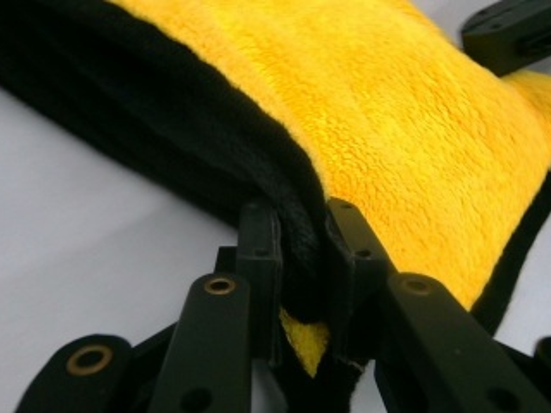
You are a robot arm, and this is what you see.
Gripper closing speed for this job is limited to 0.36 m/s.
How much further from the lens than the spot @ (307, 250) is point (133, 298)? Round it. Spell it out.

two centimetres

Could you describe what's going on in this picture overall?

A black gripper is pinching a folded, fuzzy yellow and black cloth between its two jaws. The cloth lies on a plain whitish surface, and part of another black device shows at the upper right.

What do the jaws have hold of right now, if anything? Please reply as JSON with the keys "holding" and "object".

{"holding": true, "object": "yellow and black cloth"}

Please report the distance between the lens and point (142, 80). Round it. Spell it out.

eleven centimetres

At what distance from the camera does point (228, 215) appear? Round it. Spell it out.

eleven centimetres

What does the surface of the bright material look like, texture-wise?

It looks soft and fluffy, with a short plush pile.

Check whether point (297, 117) lies at a greater depth than point (398, 19). Reply YES or NO.

NO

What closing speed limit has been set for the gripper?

The gripper's closing speed is limited to 0.36 m/s.

